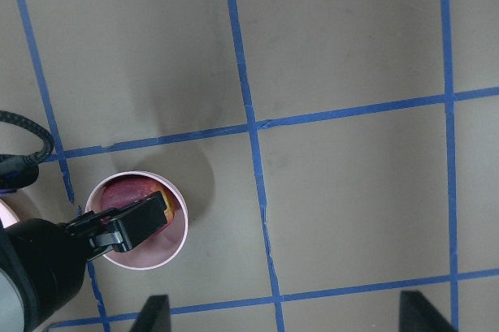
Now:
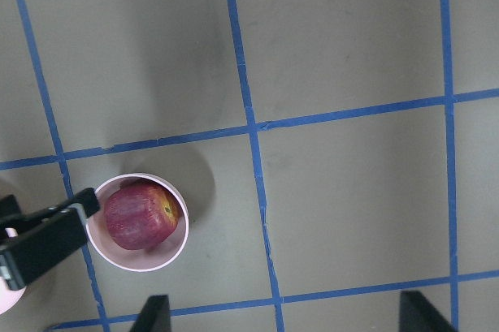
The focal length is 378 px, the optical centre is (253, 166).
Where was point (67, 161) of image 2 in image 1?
[67, 160]
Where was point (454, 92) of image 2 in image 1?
[454, 91]
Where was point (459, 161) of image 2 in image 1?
[459, 160]
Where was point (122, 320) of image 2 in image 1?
[122, 318]
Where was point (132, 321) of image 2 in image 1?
[132, 320]
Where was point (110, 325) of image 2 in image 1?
[111, 323]
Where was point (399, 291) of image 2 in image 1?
[399, 289]
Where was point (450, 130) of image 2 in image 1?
[450, 128]
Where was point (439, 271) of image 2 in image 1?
[439, 270]
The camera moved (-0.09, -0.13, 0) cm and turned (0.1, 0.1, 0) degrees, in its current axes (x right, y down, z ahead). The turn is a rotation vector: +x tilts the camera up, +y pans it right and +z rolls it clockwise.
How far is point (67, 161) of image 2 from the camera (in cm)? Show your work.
Match in image 1: (67, 160)
Lens distortion: small
With the camera's turn undone = (67, 160) rotated by (-0.1, -0.1, 0) degrees = (66, 161)
Parallax in x = 66 - 67 = -1 px, too small to triangulate
Depth: about 47.9 cm
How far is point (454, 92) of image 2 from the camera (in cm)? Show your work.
Match in image 1: (454, 91)
Lens distortion: small
With the camera's turn undone = (454, 91) rotated by (-0.1, -0.1, 0) degrees = (453, 92)
Parallax in x = 453 - 454 = -1 px, too small to triangulate
Depth: about 44.7 cm
